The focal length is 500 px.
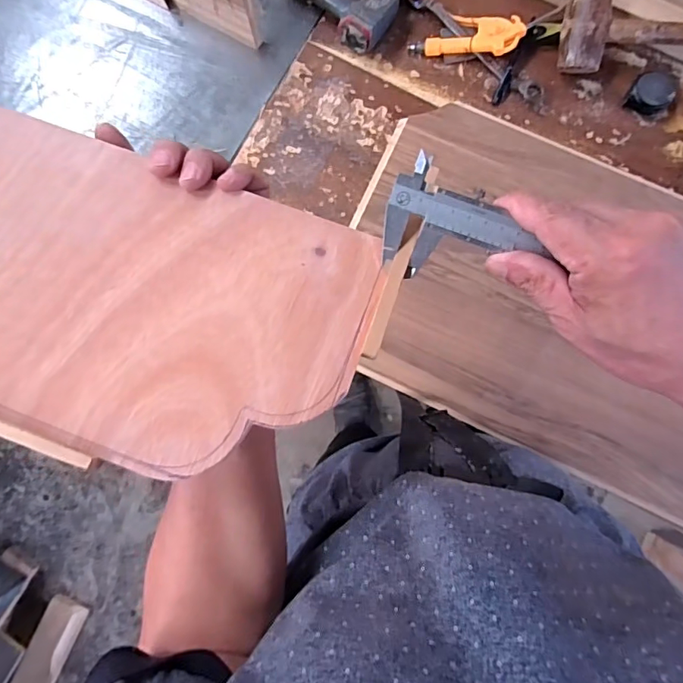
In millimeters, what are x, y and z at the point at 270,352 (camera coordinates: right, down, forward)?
(-43, 4, 300)

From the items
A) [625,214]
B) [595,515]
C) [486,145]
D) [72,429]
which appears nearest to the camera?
[625,214]

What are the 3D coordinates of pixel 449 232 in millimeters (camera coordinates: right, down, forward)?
(64, -67, 290)

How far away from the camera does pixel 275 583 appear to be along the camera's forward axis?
373mm

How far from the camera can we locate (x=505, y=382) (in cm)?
66.9

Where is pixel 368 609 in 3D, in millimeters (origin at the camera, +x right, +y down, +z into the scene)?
(15, 145, 303)

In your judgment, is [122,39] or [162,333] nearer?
[162,333]

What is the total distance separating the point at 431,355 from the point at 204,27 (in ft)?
1.917

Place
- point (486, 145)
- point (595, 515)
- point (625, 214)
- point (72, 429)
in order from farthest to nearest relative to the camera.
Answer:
point (486, 145) → point (595, 515) → point (72, 429) → point (625, 214)

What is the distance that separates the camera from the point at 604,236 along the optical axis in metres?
0.237

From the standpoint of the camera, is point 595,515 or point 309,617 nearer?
point 309,617

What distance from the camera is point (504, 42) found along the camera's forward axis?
2.091 feet

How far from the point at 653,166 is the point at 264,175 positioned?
0.545 m

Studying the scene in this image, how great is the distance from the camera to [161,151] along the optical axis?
305mm

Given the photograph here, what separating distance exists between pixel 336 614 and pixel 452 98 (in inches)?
25.55

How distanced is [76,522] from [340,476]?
3.942ft

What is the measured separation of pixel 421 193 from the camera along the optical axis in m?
0.287

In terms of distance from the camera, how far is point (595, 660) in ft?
0.866

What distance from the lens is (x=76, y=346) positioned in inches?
11.55

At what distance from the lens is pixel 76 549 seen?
1.423 metres

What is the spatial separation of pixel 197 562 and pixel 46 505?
128.9 cm

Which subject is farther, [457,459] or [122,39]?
[122,39]

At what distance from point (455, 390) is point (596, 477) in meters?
0.203
